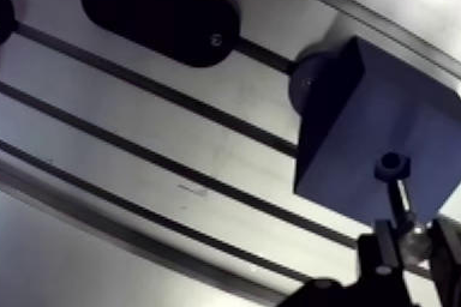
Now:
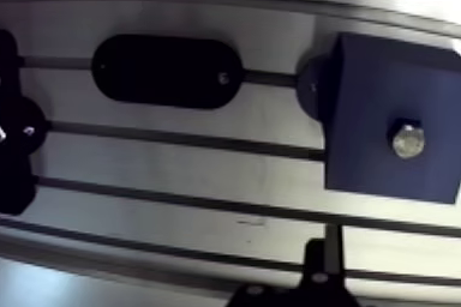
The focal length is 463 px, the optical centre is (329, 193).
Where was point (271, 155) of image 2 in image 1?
[236, 131]
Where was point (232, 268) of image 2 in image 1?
[157, 228]
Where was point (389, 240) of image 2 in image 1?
[322, 247]
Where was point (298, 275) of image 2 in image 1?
[221, 253]
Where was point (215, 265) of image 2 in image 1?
[141, 220]
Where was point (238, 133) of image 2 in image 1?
[210, 99]
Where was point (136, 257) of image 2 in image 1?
[63, 188]
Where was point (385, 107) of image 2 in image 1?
[381, 133]
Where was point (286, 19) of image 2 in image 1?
[303, 2]
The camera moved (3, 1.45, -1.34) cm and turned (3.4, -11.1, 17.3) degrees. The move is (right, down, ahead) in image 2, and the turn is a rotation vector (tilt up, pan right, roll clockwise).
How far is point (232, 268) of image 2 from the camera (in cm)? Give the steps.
Match in image 1: (157, 228)
Lens distortion: too large to triangulate
Depth by eye ≈ 36.6 cm
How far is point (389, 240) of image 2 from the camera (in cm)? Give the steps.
Match in image 1: (322, 247)
Lens distortion: small
With the camera's turn undone = (322, 247) rotated by (-3.4, 11.1, -17.3) degrees = (433, 262)
Disparity in x = 433 − 389 = 44 px
Pixels from centre = 433 − 329 = 104 px
Depth = (focal length × move right − pixels from centre × move ahead) / disparity = (463 × 3 − 104 × (-1.34)) / 44 = (1389 − (-139.36)) / 44 = 1528.36 / 44 = 34.7 cm
